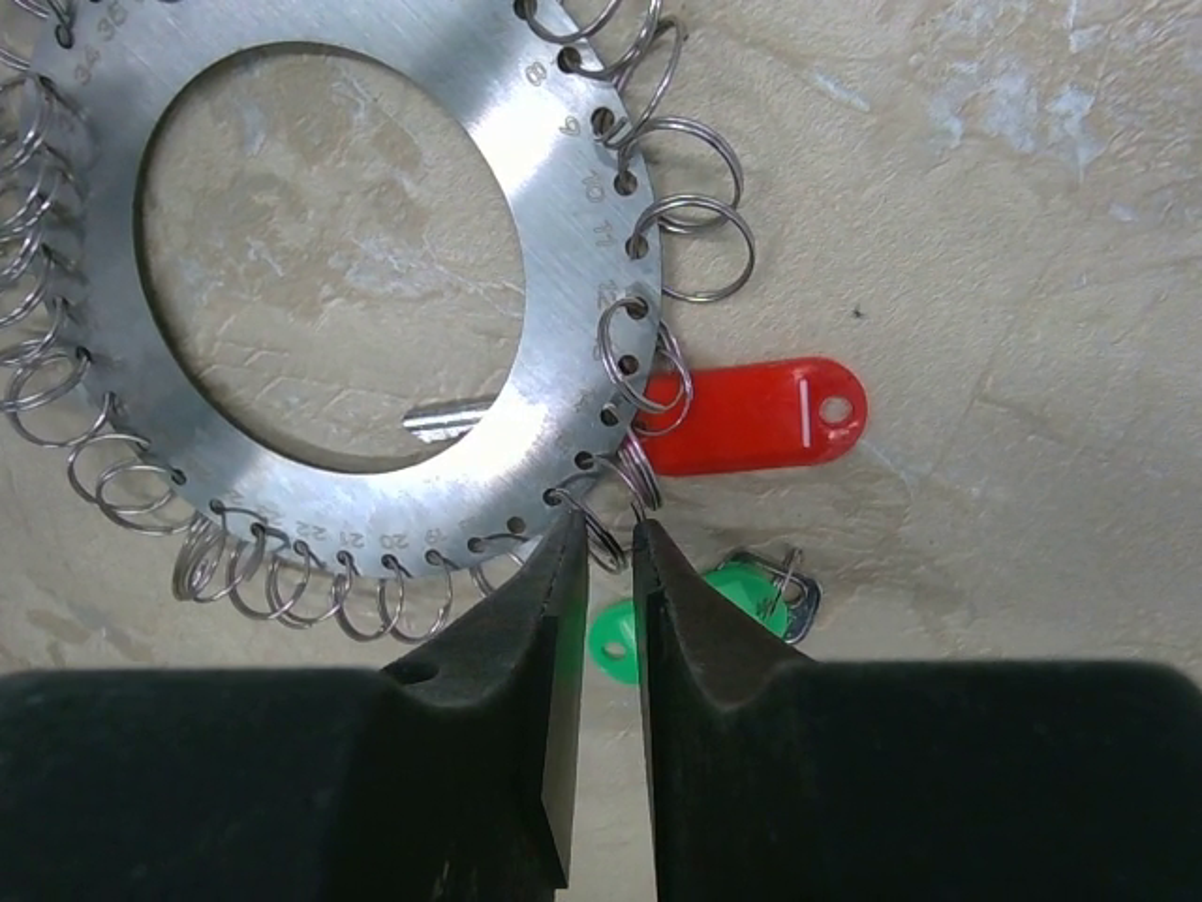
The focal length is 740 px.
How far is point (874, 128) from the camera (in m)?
0.13
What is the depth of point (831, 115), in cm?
12.9
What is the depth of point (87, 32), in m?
0.14
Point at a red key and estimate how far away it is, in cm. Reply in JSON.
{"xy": [778, 414], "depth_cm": 14.8}
